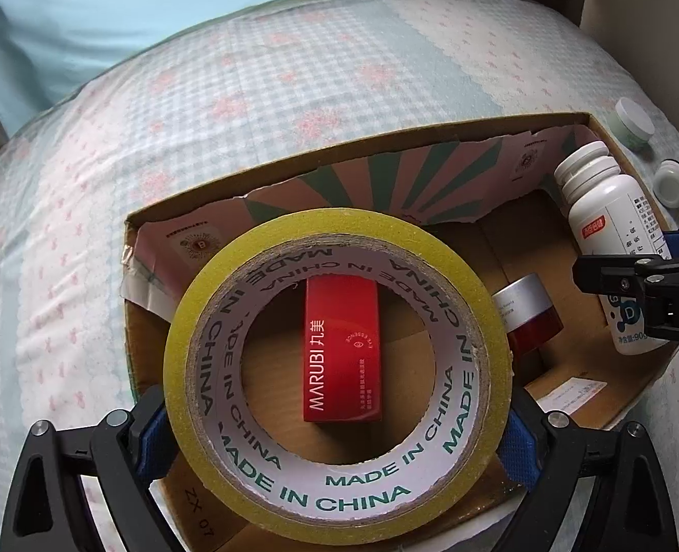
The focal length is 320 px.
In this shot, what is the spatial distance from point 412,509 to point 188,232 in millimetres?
161

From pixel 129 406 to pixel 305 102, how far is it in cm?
32.3

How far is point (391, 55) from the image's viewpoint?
1.036 feet

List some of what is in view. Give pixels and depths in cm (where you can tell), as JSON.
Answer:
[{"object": "carton", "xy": [343, 349], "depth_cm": 16.4}, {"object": "tape", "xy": [337, 375], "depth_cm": 15.9}, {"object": "box", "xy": [601, 131]}]

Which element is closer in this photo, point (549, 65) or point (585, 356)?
point (585, 356)

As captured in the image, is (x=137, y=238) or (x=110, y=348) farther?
(x=110, y=348)

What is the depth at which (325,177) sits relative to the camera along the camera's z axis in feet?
0.506

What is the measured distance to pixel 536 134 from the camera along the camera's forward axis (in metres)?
0.159

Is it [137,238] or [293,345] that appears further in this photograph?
[293,345]

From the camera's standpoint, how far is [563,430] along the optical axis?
0.201 ft

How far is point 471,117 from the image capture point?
0.891ft

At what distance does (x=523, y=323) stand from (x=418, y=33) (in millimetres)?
407

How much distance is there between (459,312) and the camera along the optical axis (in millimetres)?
80

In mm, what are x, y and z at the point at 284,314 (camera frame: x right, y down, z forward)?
(-37, 26, 211)

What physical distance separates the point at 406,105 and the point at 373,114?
0.126 ft

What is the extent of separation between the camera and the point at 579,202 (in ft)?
0.395

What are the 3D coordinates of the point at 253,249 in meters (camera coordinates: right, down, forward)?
(-0.022, -0.007, 0.080)

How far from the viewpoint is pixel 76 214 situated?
262mm
